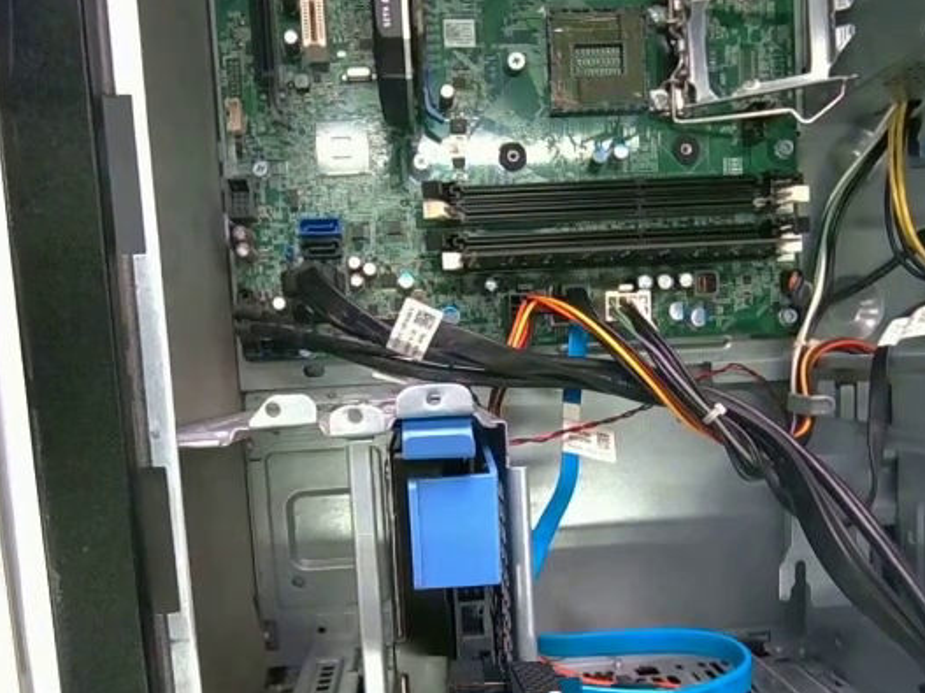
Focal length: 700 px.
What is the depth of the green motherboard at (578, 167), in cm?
29.9
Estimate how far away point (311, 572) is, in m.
0.32
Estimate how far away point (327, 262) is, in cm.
29.1
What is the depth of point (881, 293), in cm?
31.6
